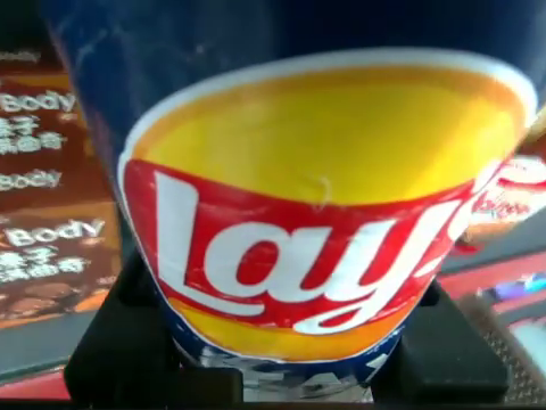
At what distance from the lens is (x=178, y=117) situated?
43mm

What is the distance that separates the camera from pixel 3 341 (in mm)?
306

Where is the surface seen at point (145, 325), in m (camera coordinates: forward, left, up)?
(0.080, 0.028, -0.027)

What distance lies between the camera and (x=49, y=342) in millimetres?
315

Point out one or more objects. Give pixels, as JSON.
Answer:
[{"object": "held chip can", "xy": [309, 228]}]

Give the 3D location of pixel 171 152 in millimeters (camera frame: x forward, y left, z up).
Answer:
(46, 13, 7)

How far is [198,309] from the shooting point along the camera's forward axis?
0.065 m

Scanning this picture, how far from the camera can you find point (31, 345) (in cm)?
31.0

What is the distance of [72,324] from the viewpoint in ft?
1.077

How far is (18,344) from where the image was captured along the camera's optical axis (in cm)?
30.8

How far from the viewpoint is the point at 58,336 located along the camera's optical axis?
0.320 metres
